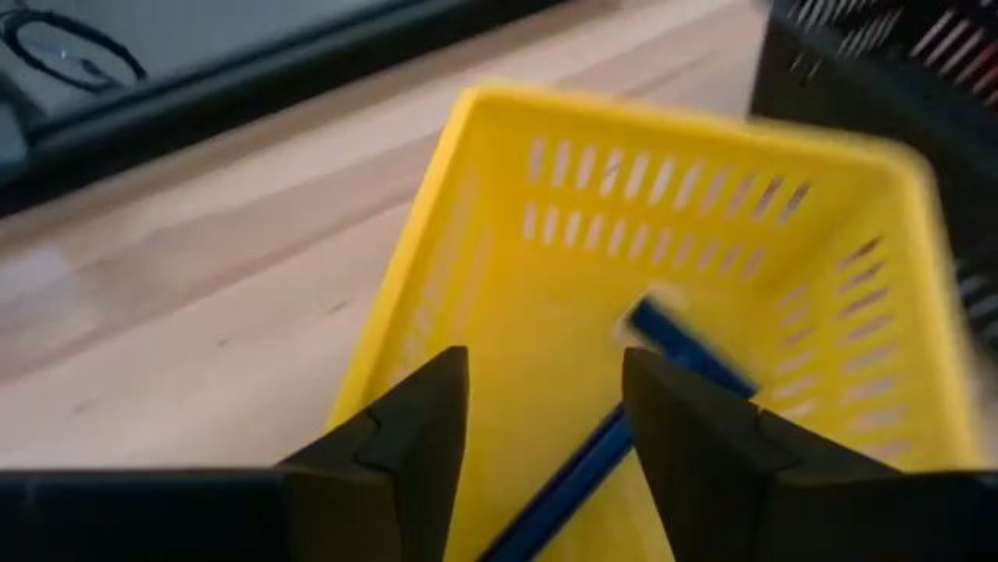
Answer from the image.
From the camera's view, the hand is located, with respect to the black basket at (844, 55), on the left.
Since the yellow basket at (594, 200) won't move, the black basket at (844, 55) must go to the left in the image to meet it.
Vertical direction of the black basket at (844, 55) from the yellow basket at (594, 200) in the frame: up
